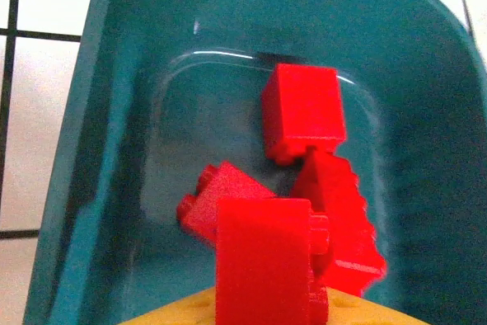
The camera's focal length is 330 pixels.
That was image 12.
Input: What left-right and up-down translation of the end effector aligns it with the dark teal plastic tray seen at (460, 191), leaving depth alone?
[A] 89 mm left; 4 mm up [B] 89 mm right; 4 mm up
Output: B
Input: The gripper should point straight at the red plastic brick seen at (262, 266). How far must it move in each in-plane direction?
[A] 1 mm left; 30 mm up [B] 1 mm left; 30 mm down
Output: A
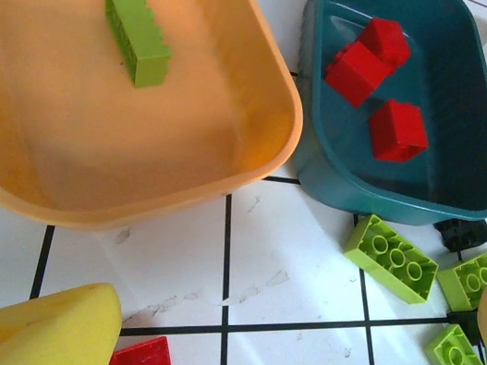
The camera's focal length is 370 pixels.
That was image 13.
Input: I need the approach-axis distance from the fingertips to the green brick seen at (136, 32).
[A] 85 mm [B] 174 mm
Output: B
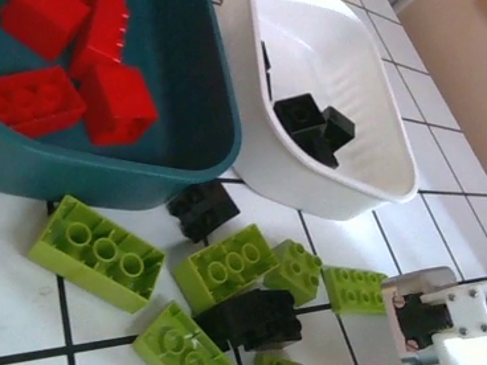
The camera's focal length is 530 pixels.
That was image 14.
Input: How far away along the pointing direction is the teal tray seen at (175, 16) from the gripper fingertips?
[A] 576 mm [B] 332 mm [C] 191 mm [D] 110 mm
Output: B
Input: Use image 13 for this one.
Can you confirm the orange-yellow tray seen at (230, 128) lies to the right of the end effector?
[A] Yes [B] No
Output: B
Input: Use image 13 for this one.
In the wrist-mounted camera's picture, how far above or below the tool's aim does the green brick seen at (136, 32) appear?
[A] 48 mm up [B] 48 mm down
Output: A
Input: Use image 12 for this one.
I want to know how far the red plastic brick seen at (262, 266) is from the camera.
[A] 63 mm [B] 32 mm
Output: A
